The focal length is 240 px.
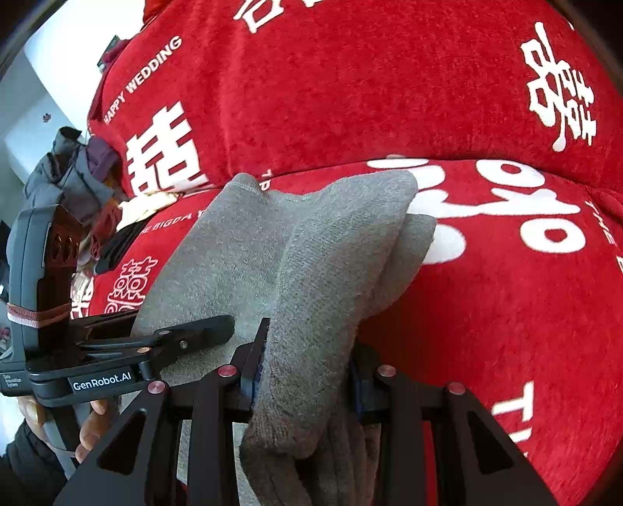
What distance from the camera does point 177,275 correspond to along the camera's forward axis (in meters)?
0.169

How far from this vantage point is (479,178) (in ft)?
0.852

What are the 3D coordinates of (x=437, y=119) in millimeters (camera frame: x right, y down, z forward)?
(186, -208, 255)

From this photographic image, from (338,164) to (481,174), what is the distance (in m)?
0.242

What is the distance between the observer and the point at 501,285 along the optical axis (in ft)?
0.556

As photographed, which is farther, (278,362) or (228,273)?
(228,273)

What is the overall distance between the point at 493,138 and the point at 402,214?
0.299m

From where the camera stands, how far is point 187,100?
0.394 m

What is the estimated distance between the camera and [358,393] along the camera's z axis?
72mm

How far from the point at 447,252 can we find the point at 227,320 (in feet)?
0.702

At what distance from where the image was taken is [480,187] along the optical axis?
255 mm

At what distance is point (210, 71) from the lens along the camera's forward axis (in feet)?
1.108

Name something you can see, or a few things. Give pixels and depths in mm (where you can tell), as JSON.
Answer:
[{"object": "seat", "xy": [506, 292], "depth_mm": 163}, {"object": "grey garment", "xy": [312, 253]}]

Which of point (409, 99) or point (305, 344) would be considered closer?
point (305, 344)

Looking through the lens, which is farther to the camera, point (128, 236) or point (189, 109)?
point (128, 236)

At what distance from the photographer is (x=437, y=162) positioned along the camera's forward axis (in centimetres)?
31.0

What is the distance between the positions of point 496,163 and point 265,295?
1.234 feet

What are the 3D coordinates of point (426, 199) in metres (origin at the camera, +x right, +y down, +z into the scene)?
(0.157, -0.088, 0.275)
